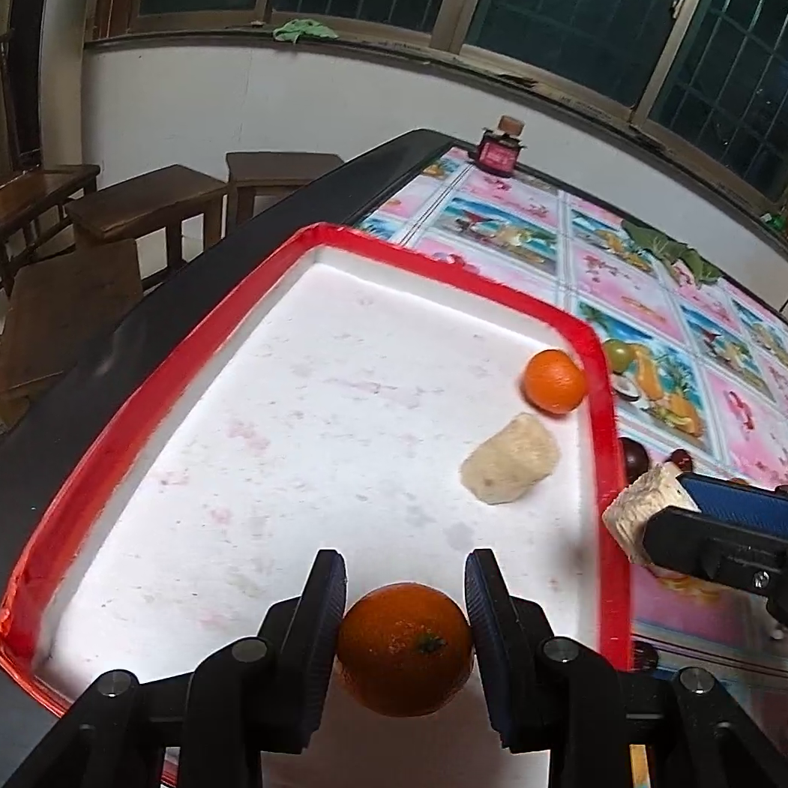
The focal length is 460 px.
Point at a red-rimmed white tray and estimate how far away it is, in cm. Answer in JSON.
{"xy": [324, 407], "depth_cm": 21.7}
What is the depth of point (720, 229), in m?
1.106
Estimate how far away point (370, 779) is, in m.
0.122
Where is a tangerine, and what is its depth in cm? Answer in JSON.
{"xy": [403, 647], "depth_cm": 9.7}
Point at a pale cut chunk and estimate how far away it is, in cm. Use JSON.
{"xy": [516, 457], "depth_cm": 18.1}
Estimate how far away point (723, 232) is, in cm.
110.8
